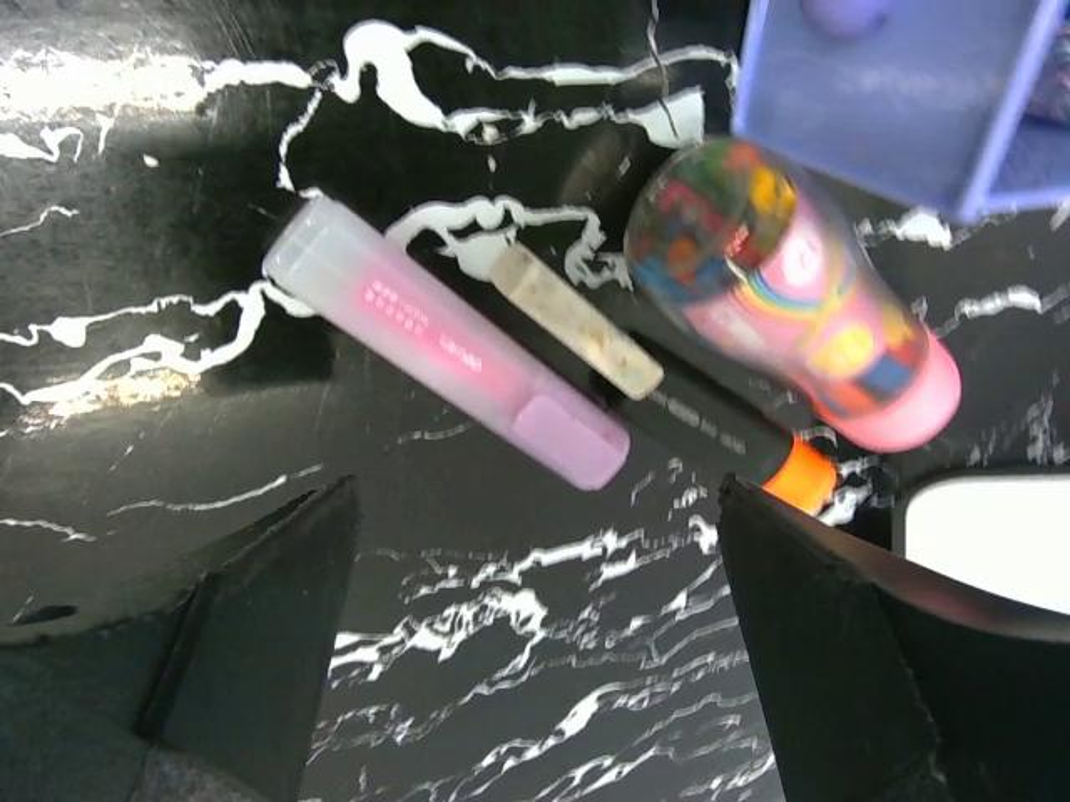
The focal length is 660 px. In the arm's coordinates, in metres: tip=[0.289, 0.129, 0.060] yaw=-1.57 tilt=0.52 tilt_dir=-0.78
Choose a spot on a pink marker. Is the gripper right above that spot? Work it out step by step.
Pink marker: at (445, 345)
Where the gripper would land: (483, 416)
Gap right in the image ≈ -0.009 m
Gap up in the image ≈ 0.024 m
Image right, in the arm's axes = (cos(yaw), sin(yaw)) = (cos(-1.57), sin(-1.57)) = (0.001, -1.000)
Image up, in the arm's axes = (-sin(yaw), cos(yaw)) = (1.000, 0.001)
Move = gap right × image right + gap up × image up = -0.009 × (0.001, -1.000) + 0.024 × (1.000, 0.001) = (0.024, 0.009) m
New position = tip + move = (0.289, 0.129) + (0.024, 0.009) = (0.313, 0.138) m
Distance to move = √(0.024² + 0.009²) = 0.026 m
Lined up (within 0.02 m)? 0.026 ≥ 0.02, so no
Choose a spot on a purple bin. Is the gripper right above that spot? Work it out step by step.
Purple bin: at (903, 84)
Where the gripper would land: (483, 416)
Gap right in the image ≈ 0.077 m
Gap up in the image ≈ 0.083 m
Image right, in the arm's axes = (cos(yaw), sin(yaw)) = (cos(-1.57), sin(-1.57)) = (0.001, -1.000)
Image up, in the arm's axes = (-sin(yaw), cos(yaw)) = (1.000, 0.001)
Move = gap right × image right + gap up × image up = 0.077 × (0.001, -1.000) + 0.083 × (1.000, 0.001) = (0.083, -0.077) m
New position = tip + move = (0.289, 0.129) + (0.083, -0.077) = (0.372, 0.052) m
Distance to move = √(0.083² + (-0.077)²) = 0.113 m
Lined up (within 0.02 m)? 0.113 ≥ 0.02, so no
